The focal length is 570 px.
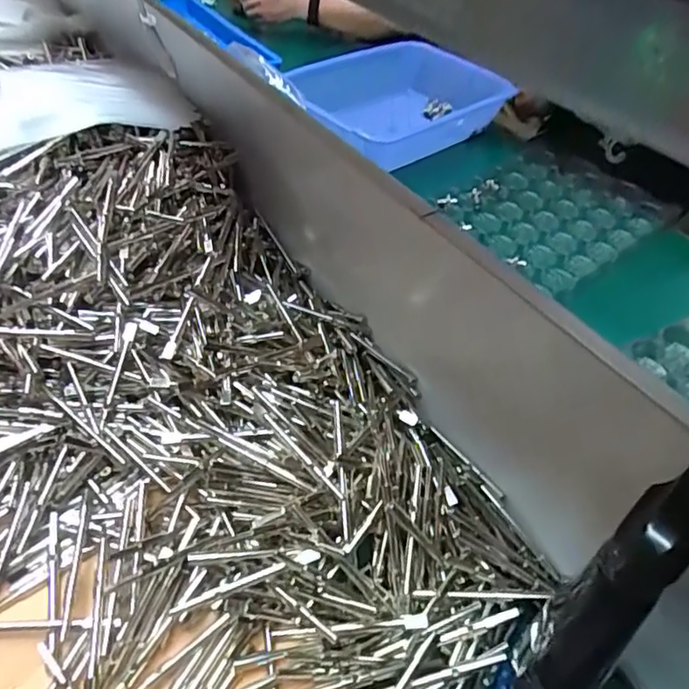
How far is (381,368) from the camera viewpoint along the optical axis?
550 millimetres

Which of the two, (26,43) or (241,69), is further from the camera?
(26,43)

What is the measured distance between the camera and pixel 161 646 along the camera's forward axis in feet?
1.354

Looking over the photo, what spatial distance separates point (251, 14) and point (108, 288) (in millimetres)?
1107

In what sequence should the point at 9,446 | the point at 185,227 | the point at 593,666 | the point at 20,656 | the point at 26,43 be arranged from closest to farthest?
the point at 593,666 < the point at 20,656 < the point at 9,446 < the point at 185,227 < the point at 26,43

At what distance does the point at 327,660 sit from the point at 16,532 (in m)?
0.263

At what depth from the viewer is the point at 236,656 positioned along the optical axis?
40.6 cm

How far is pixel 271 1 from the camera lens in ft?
4.334

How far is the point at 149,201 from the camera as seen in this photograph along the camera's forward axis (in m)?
0.594

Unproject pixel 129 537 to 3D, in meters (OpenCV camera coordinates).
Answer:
(-0.171, 0.153, 0.454)

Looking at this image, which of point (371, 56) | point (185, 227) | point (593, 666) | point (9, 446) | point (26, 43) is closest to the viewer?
point (593, 666)

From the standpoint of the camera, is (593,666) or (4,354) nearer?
(593,666)

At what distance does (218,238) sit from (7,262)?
0.659 ft

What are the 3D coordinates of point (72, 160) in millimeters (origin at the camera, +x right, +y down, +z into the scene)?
(-291, -197, 614)

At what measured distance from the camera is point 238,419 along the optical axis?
20.57 inches

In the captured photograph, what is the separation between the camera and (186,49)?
0.707 metres

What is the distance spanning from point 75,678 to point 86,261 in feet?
1.192

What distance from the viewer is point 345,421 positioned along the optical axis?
507 millimetres

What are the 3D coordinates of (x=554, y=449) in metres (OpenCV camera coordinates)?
(0.180, 0.090, 0.494)

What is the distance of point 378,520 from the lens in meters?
0.458

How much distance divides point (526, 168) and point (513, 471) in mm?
622

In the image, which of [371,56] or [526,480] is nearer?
[526,480]

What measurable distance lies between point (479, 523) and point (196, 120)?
0.551m
